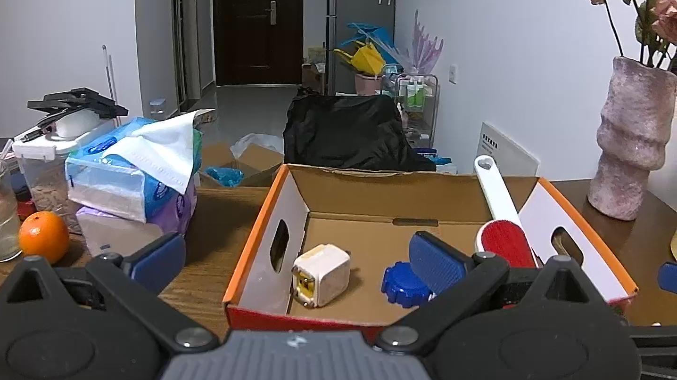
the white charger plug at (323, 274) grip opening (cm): 5.1
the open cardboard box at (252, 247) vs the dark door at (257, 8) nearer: open cardboard box
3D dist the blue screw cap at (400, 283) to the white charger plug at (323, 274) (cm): 7.6
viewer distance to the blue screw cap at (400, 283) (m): 0.293
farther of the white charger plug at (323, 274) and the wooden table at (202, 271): wooden table
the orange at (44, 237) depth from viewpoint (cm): 29.8
